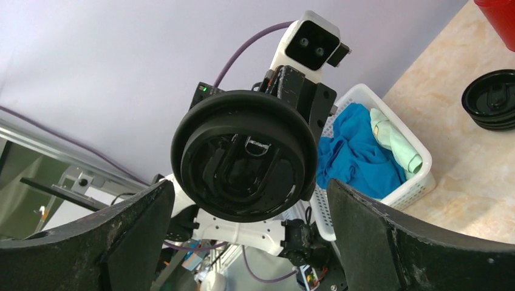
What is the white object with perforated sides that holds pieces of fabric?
It is a white plastic basket.

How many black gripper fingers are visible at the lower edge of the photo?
Two fingers.

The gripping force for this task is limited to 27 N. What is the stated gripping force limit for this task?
27 N.

For a two-finger grasp, how wide is the lid @ (244, 155)?
8.0 centimeters

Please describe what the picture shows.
A robot's wrist camera looks past a round black object between its gripper fingers towards another robotic arm, with a white basket of blue and pale green cloths, round black items and a red object on a table.

please estimate depth for the lid @ (244, 155)
13.9 centimeters

